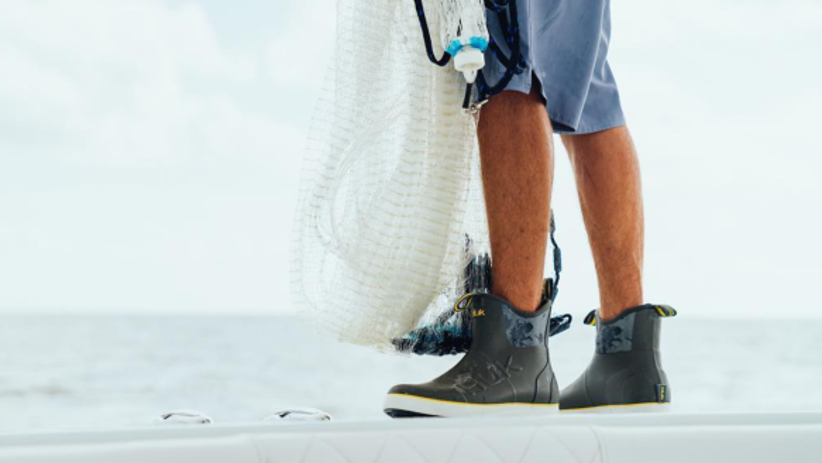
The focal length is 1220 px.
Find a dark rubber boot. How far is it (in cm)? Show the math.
Location: (489, 367)
Opposite edges: (394, 417), (547, 335)
Apparent span = √((547 - 394)² + (417 - 335)²) = 174 px
True span ≈ 30.2 cm
Depth = focal length · true span / apparent span = 1220 · 30.2 / 174 = 211.7 cm
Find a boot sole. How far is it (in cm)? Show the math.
Location: (458, 408)
Opposite edges: (382, 405), (559, 410)
Apparent span = √((559 - 382)² + (410 - 405)²) = 177 px
True span ≈ 29.8 cm
Depth = focal length · true span / apparent span = 1220 · 29.8 / 177 = 205.4 cm
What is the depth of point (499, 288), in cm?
217.0
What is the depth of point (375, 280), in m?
2.180
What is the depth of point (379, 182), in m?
2.179
